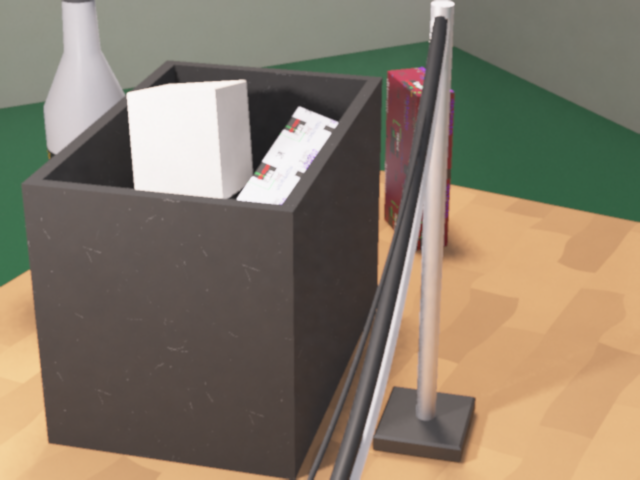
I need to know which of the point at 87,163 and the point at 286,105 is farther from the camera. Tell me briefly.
The point at 286,105.
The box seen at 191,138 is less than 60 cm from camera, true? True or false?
false
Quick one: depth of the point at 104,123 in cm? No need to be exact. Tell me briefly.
105 cm from the camera.
